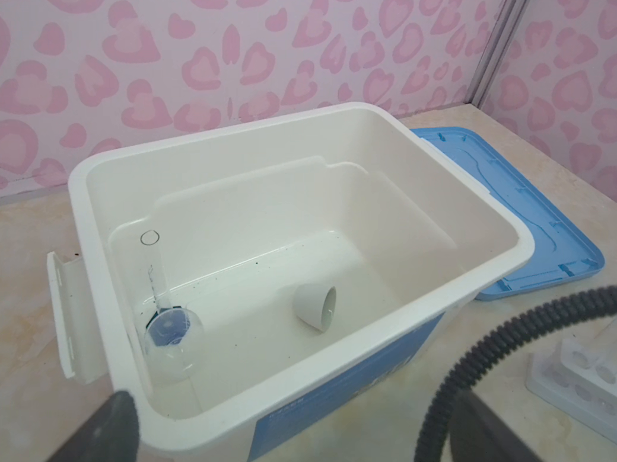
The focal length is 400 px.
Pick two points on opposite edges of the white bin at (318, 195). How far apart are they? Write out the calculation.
Physical size ~ 35.0 cm
Edge pixels: (71, 376), (425, 142)
Size in pixels = sqrt((425 - 71)**2 + (376 - 142)**2) = 424 px
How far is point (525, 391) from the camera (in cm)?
41.3
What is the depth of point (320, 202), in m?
0.501
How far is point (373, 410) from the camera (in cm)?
37.9
